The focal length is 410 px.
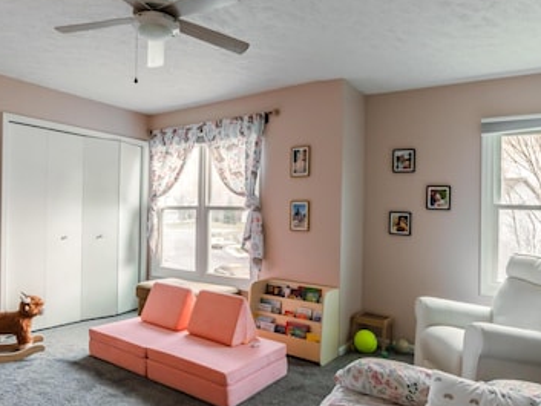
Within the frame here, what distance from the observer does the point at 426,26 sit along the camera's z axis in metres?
2.90

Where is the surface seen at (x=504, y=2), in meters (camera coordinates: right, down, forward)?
(1.31, -1.14, 2.64)

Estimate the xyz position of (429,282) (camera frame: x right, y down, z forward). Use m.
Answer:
(1.45, 0.76, 4.03)

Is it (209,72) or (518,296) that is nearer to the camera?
(518,296)

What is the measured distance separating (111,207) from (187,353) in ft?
8.28

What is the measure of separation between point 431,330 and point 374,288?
3.97 ft

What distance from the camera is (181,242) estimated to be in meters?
4.93

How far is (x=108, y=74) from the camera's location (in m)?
3.55

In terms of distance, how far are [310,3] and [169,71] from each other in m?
1.52

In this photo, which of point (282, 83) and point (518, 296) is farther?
point (282, 83)

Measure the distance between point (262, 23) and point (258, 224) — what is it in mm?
2002

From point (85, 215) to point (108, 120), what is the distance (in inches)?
45.1

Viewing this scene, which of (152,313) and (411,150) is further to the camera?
(411,150)

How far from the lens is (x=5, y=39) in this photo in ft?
9.15

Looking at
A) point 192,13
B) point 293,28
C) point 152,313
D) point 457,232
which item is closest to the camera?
point 192,13

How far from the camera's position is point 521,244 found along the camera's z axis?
385 cm

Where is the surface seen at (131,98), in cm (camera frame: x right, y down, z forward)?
(-156, -114, 436)

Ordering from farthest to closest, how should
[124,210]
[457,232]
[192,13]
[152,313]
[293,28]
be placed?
[124,210] → [457,232] → [152,313] → [293,28] → [192,13]

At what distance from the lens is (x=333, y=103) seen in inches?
154

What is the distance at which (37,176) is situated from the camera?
3853 millimetres

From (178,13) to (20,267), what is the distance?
9.78 ft

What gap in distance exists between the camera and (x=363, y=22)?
9.19ft

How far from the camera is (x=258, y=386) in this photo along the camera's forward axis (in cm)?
277
